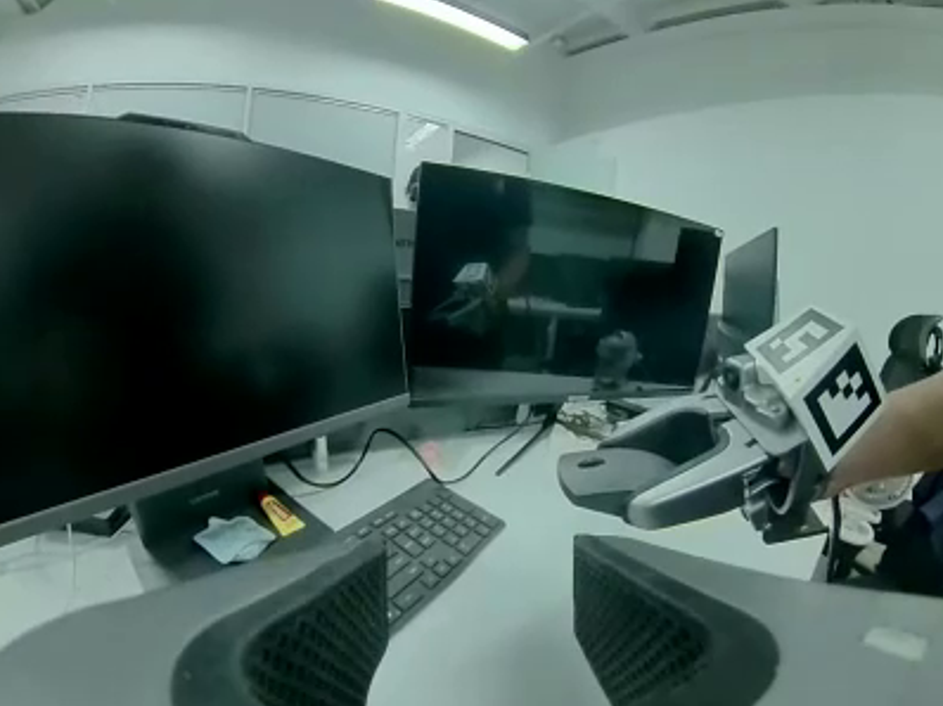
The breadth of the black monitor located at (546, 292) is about 35.5 cm.
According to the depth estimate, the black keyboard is 39.5 cm from the camera.
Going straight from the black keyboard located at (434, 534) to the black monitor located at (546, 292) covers 39.4 cm.
